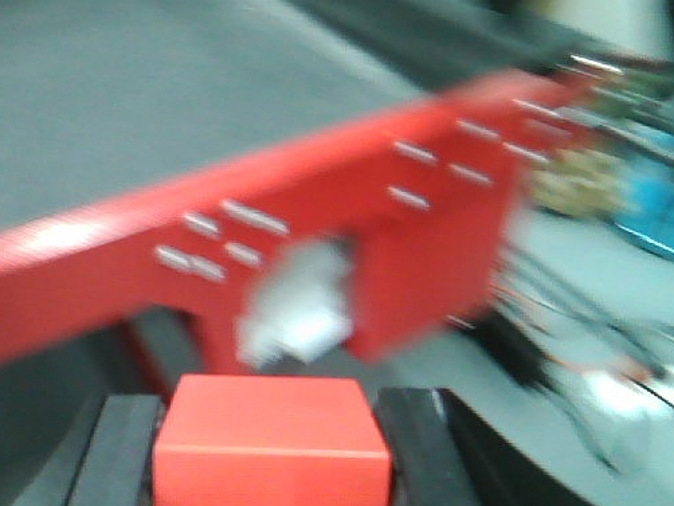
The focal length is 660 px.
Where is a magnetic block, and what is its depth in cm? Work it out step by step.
Pixel: (271, 465)
Edges: (155, 487), (388, 487)
Span in pixels = 388 − 155 = 233 px
Real span ≈ 3.4 cm
Distance from the camera = focal length × real span ÷ span in pixels = 660 × 3.4 ÷ 233 = 9.6 cm
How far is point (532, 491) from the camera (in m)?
0.08
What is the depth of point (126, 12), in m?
0.87
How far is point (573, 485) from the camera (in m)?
1.05
